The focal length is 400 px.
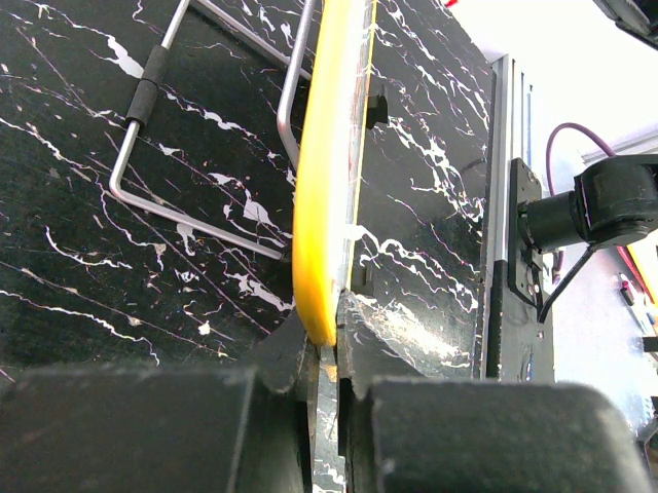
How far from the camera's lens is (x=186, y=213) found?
226 millimetres

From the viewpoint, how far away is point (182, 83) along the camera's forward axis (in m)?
0.242

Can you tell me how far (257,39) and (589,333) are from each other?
0.586 m

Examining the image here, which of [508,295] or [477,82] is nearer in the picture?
[508,295]

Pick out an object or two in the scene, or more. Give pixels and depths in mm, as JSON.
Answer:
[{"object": "black sleeve", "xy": [155, 83], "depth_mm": 228}]

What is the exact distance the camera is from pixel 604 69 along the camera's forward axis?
0.648 metres

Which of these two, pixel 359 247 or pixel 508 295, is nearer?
pixel 359 247

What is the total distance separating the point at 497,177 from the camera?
1.659 ft

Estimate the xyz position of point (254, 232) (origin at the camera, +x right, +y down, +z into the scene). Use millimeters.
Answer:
(-48, -11, 251)

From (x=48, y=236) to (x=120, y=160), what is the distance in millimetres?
52

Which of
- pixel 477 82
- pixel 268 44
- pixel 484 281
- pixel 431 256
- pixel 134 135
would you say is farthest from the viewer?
pixel 477 82

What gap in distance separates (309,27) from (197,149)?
160 mm

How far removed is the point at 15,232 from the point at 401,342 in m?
0.253

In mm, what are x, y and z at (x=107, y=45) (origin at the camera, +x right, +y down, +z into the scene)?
(-122, -112, 217)

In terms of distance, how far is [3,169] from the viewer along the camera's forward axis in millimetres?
175

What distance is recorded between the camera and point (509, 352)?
41.5 cm

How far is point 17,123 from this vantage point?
0.598 ft

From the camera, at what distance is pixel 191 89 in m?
0.245
